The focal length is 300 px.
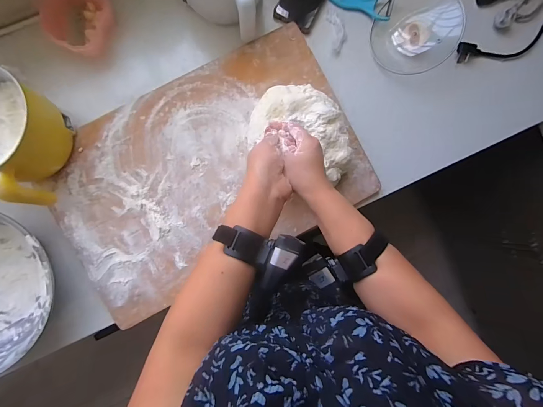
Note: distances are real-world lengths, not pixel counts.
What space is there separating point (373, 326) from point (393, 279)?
9.6cm

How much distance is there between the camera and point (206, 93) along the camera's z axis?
56.0cm

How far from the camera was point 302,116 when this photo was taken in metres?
0.502

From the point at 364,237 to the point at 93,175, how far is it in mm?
488

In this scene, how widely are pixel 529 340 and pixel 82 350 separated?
1903 mm

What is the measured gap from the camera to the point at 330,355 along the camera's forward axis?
0.245 metres

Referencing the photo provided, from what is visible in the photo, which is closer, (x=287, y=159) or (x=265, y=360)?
(x=265, y=360)

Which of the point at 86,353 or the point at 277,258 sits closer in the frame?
the point at 277,258

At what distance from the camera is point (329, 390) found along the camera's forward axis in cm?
21.9

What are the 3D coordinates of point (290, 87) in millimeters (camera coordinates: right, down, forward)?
(34, -205, 525)

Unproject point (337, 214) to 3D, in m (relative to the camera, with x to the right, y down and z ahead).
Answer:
(0.083, 0.014, 0.370)

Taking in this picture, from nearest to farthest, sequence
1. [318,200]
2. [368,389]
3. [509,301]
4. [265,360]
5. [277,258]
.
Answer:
[368,389] < [265,360] < [277,258] < [318,200] < [509,301]

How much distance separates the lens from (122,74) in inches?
25.34

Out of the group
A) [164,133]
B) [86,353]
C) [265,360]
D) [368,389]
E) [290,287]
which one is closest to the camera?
[368,389]

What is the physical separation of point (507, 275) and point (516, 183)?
0.365 metres

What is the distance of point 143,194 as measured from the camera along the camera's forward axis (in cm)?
54.7

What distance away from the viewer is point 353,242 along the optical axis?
35.5 centimetres

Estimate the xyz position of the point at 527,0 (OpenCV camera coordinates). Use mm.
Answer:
(526, -415, 616)

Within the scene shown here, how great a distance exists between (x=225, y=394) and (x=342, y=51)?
24.26 inches

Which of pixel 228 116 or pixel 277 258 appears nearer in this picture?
pixel 277 258

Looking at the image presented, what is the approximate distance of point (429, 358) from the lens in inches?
9.09

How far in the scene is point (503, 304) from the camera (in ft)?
3.492

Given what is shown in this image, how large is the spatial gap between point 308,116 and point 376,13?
0.918 feet
